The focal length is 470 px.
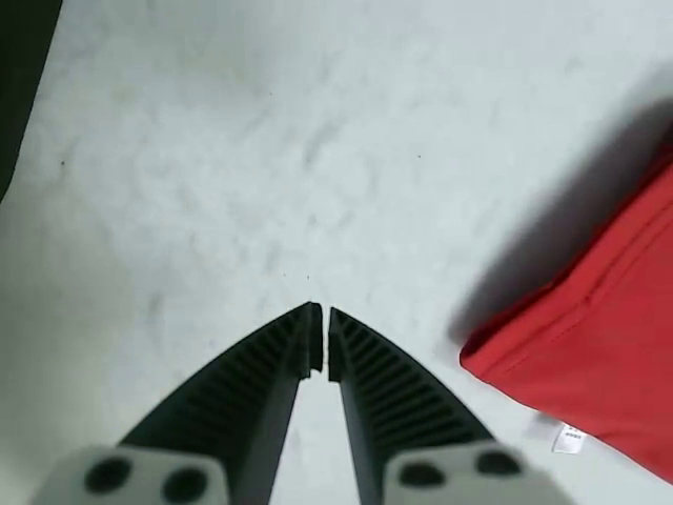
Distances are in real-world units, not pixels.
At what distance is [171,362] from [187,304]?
0.032 meters

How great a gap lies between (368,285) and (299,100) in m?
0.082

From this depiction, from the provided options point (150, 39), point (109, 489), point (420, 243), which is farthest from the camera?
point (420, 243)

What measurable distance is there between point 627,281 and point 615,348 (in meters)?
0.029

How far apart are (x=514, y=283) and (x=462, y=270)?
0.024 meters

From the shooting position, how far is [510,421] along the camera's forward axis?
0.768 feet

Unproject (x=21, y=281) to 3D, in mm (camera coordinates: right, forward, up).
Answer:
(-141, 206, -12)

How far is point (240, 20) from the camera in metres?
0.170

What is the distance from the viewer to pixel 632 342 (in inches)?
7.43

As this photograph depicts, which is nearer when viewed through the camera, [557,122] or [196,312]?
[557,122]

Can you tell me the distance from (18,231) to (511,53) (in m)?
0.209

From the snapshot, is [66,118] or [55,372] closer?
[66,118]

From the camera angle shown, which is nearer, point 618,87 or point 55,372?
point 618,87

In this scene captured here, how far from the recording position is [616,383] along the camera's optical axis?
0.649 ft

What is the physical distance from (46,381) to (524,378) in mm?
219

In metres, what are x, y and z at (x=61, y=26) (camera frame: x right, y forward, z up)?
(-0.103, 0.170, 0.081)

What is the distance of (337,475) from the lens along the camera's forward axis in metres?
0.247

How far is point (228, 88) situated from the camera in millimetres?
178

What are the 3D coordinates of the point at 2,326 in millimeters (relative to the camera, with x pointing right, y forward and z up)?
(-156, 215, -33)

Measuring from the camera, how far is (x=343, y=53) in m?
0.174

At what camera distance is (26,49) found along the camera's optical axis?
16.8cm

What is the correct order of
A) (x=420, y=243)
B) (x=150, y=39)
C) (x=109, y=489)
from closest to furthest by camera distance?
(x=109, y=489)
(x=150, y=39)
(x=420, y=243)

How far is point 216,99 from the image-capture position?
18.0 cm
